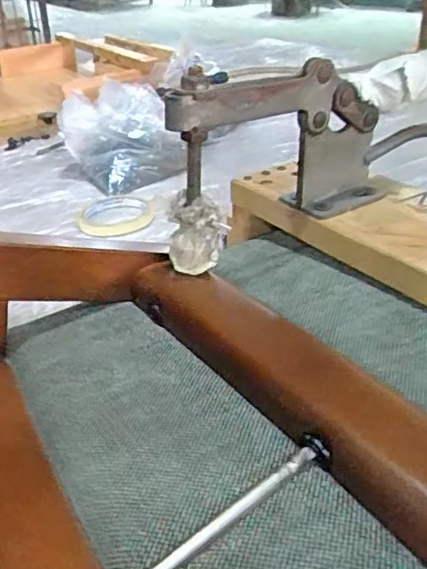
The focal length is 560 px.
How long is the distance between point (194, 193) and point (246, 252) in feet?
0.343

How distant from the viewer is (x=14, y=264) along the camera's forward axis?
1.128 ft

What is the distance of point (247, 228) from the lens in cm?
50.2

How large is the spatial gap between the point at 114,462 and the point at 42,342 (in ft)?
0.435

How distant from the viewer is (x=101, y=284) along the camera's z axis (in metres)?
0.382

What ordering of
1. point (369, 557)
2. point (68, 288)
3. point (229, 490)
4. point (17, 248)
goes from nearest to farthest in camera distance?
point (369, 557) → point (229, 490) → point (17, 248) → point (68, 288)

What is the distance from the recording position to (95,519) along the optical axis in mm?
251

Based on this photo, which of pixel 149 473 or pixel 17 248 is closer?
pixel 149 473

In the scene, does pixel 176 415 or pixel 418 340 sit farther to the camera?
pixel 418 340

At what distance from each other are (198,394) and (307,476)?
0.075m

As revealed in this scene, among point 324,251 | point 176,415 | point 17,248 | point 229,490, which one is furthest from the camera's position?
point 324,251

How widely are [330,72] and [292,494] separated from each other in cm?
27.3

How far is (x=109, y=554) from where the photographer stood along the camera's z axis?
0.237 metres

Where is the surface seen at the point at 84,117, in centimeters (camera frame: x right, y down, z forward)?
(-18.4, -23.9, 78.4)

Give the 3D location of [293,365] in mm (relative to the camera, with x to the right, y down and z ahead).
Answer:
(42, 43, 306)

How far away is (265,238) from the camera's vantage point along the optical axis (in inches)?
19.00

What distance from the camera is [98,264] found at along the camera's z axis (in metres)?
0.376

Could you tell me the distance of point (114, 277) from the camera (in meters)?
0.384

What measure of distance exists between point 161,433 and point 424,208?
272 millimetres

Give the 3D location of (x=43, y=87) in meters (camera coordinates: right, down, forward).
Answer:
(-0.389, -0.452, 1.248)

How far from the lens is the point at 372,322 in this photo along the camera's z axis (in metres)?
0.358

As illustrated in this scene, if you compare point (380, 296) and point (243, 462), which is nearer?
point (243, 462)

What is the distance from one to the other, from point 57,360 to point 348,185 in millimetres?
266
